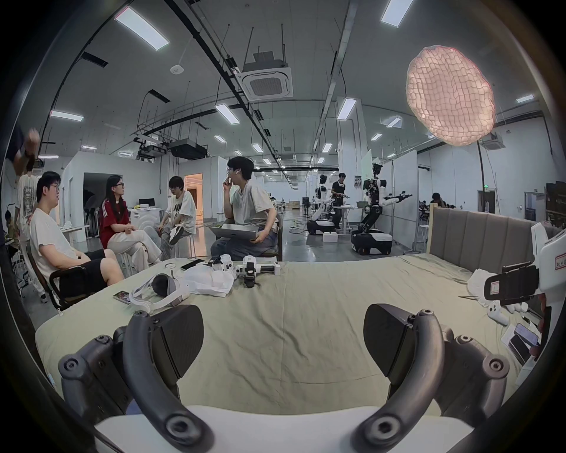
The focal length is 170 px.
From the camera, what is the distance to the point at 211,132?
251.42 inches

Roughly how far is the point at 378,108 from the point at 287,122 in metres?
3.94

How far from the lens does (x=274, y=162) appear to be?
7.66m

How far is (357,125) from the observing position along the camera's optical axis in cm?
520.2

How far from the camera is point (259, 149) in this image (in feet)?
23.83

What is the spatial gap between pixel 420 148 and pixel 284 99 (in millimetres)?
6557

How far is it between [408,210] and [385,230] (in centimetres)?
107.3

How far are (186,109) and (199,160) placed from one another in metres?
2.56

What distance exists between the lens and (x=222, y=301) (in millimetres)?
579

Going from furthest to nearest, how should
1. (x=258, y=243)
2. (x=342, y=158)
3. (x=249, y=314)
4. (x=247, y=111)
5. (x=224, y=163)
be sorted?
1. (x=224, y=163)
2. (x=342, y=158)
3. (x=247, y=111)
4. (x=258, y=243)
5. (x=249, y=314)

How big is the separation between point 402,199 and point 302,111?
18.229 ft

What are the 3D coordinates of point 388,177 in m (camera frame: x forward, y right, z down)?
(3.158, 2.357, -1.096)

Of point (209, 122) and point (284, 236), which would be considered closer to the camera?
point (284, 236)

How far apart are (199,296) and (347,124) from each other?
6907 mm

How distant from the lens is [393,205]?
10.093ft

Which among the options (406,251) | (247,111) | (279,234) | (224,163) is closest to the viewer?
(279,234)

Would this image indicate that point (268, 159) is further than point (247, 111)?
Yes

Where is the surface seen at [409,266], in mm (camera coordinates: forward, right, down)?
(796, 755, 237)

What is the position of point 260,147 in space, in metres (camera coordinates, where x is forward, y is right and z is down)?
(7.212, -1.060, -3.728)

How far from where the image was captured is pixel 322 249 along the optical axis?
2.98 meters

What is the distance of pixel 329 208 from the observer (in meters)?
4.39

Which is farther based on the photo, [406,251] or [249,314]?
[406,251]

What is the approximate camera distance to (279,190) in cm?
750.0
